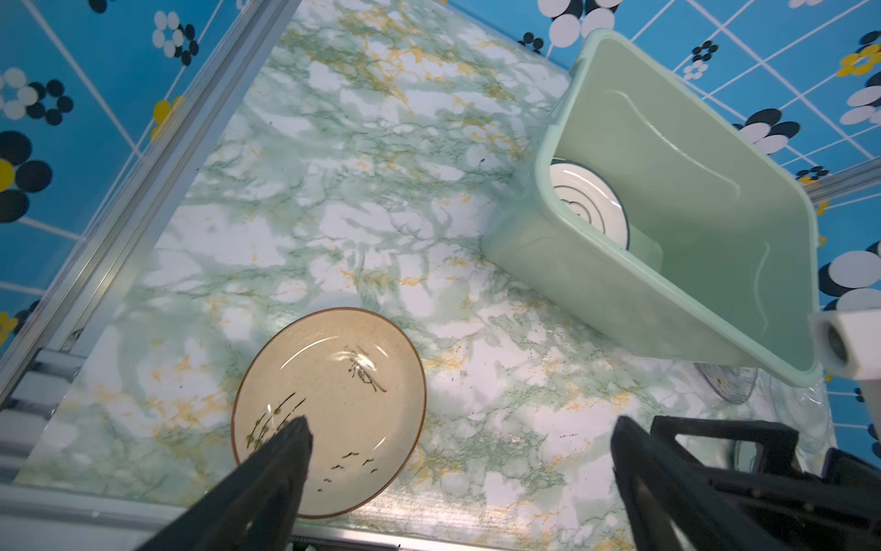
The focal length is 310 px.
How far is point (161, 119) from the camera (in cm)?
35.6
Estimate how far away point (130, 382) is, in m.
0.288
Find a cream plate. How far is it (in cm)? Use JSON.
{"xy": [337, 370], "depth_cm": 33.7}
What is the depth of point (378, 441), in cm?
32.9
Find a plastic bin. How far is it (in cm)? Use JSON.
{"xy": [708, 293], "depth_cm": 44.3}
